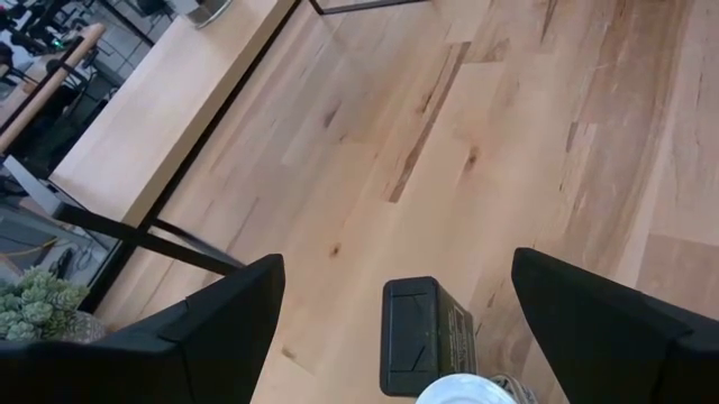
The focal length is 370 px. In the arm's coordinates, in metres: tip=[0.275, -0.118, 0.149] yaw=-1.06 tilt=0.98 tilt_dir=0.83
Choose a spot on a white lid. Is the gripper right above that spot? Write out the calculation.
White lid: pixel (465, 386)
Going straight down, the gripper lands at: (482, 355)
Gap right in the image: about 0.005 m, ignoring height (the point only appears left of the landing spot because of the viewpoint)
Gap up in the image: about -0.027 m
Image right, in the arm's axes = (cos(yaw), sin(yaw)) = (cos(-1.06), sin(-1.06)) = (0.489, -0.872)
Image up, in the arm's axes = (-sin(yaw), cos(yaw)) = (0.872, 0.489)
Move = gap right * image right + gap up * image up = 0.005 * (0.489, -0.872) + (-0.027) * (0.872, 0.489) = (-0.021, -0.018) m
Target = tip + move = (0.275, -0.118) + (-0.021, -0.018) = (0.254, -0.136) m
Length of the move = sqrt((-0.021)^2 + (-0.018)^2) = 0.028 m
Lined up (within 0.02 m)? 0.028 >= 0.02, so no
